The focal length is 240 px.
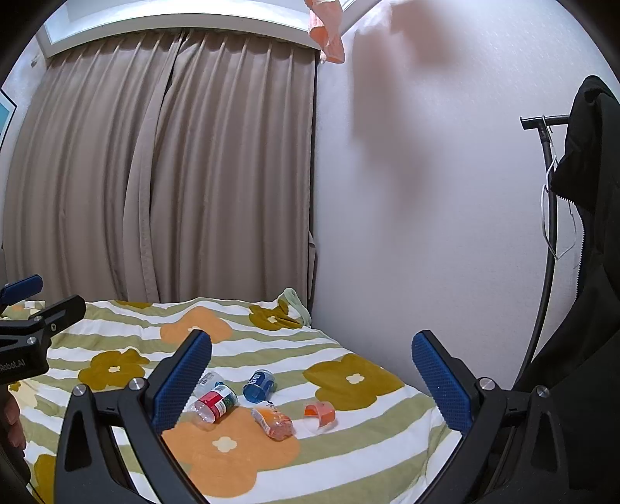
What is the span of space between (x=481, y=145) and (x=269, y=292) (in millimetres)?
1252

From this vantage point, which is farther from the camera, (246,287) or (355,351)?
(246,287)

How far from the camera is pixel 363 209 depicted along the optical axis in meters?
0.944

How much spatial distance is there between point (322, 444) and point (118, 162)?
55.86 inches

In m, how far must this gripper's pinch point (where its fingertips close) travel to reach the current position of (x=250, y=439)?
0.412

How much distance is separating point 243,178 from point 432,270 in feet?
3.311

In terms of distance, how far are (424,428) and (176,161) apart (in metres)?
1.435

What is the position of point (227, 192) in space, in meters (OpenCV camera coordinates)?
(-0.433, -0.374, 1.157)

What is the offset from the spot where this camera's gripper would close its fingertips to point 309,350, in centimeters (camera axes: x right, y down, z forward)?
(-0.2, 25.7, 64.3)

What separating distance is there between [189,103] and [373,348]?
153.0cm

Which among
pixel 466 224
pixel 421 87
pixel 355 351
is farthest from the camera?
pixel 355 351

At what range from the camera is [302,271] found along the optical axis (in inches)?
51.68

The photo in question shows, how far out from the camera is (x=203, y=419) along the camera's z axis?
1.284 feet

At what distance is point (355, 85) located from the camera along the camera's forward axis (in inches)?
36.07

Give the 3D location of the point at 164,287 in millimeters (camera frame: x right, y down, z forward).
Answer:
(-751, 121, 1068)

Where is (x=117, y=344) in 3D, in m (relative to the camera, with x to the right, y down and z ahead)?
(-0.680, 0.285, 0.604)

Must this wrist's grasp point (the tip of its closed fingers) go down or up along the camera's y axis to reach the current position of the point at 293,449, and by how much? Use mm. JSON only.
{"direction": "down", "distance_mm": 316}

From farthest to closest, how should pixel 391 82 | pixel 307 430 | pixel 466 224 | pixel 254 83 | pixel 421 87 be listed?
1. pixel 254 83
2. pixel 391 82
3. pixel 421 87
4. pixel 466 224
5. pixel 307 430

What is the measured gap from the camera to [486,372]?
0.461 meters

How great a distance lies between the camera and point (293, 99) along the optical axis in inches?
47.85

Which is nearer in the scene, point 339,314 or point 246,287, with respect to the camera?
point 339,314

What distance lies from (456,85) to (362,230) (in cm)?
67.8

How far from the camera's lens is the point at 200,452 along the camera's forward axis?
305mm

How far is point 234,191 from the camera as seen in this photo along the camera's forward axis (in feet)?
3.867

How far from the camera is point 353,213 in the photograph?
1.007m

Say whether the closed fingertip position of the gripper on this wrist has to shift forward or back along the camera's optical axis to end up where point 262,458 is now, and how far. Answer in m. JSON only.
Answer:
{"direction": "forward", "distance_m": 0.192}

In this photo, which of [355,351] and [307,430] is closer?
[307,430]
